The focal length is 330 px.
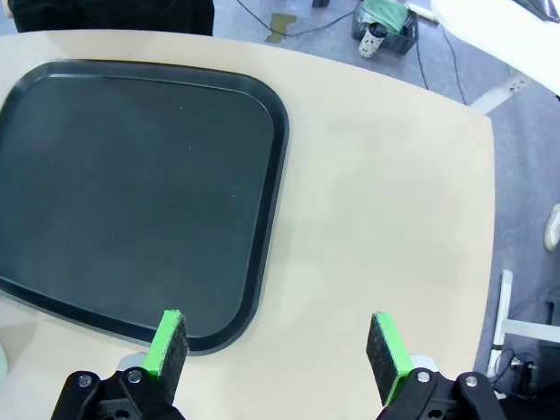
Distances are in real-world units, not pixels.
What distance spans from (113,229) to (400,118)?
31.5 centimetres

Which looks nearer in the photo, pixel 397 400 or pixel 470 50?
pixel 397 400

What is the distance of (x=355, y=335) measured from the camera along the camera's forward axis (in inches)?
11.44

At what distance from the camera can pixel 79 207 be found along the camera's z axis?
281mm

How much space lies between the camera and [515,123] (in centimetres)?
134.1

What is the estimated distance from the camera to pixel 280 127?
0.307 metres

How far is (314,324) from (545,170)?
1.753 metres

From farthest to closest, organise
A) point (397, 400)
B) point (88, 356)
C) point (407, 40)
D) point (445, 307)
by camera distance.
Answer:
1. point (407, 40)
2. point (445, 307)
3. point (88, 356)
4. point (397, 400)

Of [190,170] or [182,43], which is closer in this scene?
[190,170]

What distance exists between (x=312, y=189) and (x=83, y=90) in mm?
273

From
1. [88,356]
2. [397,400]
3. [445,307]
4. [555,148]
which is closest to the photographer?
[397,400]

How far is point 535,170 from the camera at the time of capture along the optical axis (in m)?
1.312

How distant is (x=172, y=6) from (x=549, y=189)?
1.831m

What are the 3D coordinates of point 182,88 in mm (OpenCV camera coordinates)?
(-99, -125, 310)

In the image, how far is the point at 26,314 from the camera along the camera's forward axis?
25.9 cm

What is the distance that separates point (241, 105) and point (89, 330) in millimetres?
269

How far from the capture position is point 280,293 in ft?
0.955

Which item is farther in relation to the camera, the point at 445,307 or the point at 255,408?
the point at 445,307

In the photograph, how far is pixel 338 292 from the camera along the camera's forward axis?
11.65 inches

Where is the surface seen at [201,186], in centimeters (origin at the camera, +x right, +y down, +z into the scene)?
(-7.2, -2.2, 29.6)

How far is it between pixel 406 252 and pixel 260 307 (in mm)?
153

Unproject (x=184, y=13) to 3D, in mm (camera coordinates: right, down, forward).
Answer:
(-140, -292, 410)

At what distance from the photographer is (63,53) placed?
0.311 metres
